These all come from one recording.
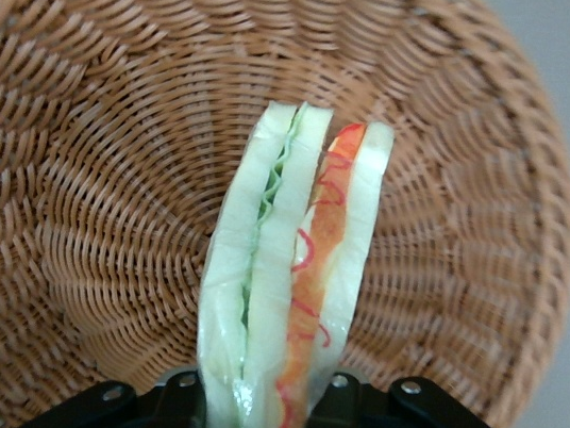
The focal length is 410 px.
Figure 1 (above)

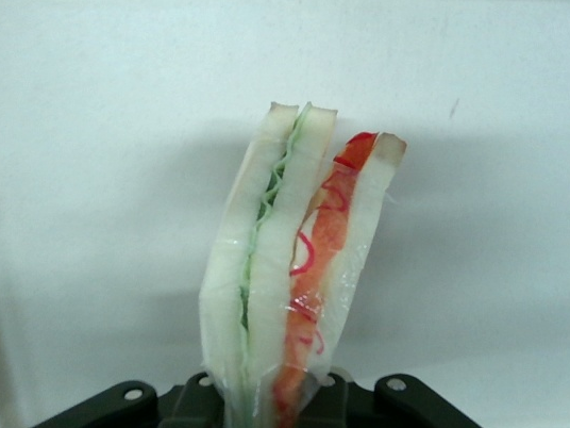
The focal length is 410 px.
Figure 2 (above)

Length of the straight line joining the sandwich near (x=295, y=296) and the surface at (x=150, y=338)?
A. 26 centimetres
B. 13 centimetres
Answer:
B
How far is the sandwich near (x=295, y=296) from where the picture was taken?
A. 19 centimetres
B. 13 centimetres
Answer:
B
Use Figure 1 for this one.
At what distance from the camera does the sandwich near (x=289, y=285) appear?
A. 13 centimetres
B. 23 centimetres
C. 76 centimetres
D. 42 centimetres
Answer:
A
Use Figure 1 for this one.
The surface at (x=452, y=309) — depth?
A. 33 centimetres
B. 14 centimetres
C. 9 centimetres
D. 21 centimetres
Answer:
D
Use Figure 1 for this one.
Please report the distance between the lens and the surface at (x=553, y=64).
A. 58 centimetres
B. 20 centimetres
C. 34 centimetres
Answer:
B
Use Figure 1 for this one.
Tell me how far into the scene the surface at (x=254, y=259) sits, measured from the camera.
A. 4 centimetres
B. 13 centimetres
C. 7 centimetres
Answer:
B
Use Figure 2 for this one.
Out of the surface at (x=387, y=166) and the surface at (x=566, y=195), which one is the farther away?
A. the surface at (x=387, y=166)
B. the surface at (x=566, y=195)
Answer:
B
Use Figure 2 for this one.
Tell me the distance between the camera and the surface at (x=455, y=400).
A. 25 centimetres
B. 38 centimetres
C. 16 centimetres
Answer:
A
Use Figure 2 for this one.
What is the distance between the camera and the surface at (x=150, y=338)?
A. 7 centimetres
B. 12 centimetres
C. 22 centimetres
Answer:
C
